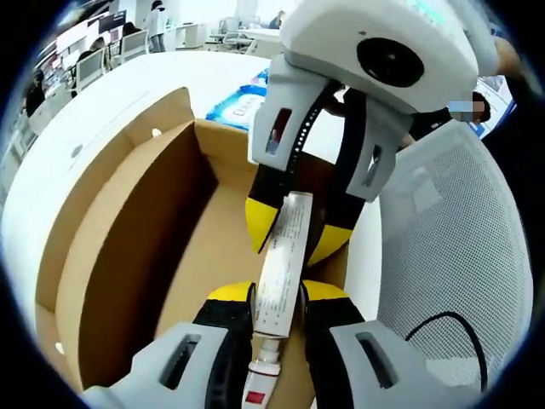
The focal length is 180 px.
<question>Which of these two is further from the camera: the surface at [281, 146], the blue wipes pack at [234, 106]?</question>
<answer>The blue wipes pack at [234, 106].</answer>
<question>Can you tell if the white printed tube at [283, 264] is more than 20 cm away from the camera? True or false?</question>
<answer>False.</answer>
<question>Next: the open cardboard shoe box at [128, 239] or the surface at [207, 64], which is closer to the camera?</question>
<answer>The open cardboard shoe box at [128, 239].</answer>
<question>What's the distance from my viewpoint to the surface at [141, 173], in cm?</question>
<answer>Roughly 10.4 cm.</answer>
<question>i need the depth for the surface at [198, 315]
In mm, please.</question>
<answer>Roughly 63 mm.</answer>
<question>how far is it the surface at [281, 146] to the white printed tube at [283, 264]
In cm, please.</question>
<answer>Roughly 8.3 cm.</answer>
